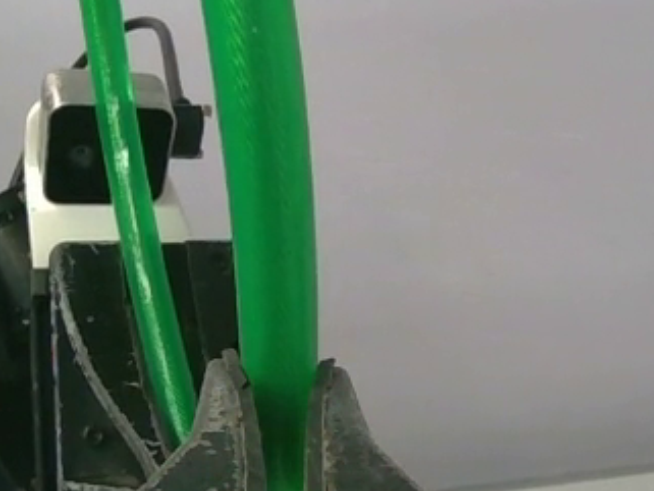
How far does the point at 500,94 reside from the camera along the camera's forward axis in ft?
2.443

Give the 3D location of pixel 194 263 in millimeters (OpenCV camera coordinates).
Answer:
(-43, 6, 287)

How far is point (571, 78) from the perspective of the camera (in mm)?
750

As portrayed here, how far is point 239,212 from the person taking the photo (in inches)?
4.60

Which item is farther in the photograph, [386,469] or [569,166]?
[569,166]

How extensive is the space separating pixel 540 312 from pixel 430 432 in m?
0.162

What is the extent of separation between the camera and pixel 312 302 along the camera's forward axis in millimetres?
122

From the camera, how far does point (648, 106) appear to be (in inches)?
30.44

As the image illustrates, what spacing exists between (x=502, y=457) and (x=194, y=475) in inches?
33.65

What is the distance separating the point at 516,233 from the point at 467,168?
0.272 feet

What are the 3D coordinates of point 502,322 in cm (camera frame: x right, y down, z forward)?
(16.6, 7.4, 83.9)

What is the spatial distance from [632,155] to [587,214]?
0.064 m

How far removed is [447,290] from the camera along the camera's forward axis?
814mm

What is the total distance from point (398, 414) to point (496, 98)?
1.046 feet

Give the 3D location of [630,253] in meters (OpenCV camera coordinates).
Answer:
(0.283, 0.009, 0.831)

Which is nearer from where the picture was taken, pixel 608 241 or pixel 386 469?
pixel 386 469

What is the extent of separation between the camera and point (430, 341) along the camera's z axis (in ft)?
2.731

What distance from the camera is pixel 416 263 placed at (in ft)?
2.616

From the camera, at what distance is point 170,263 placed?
28.7 cm

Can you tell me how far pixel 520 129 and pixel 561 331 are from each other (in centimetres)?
21.3
